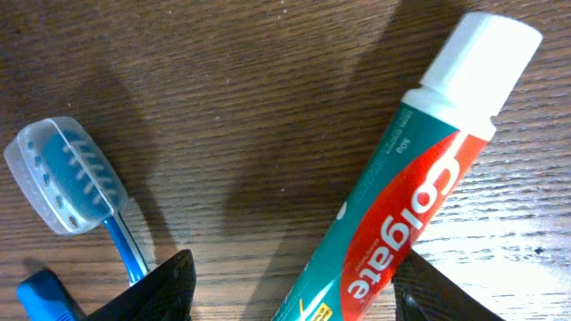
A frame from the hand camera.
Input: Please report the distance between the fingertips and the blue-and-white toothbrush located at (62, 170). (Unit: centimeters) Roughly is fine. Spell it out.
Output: seven centimetres
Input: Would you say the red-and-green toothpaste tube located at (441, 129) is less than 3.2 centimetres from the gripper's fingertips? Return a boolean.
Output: false
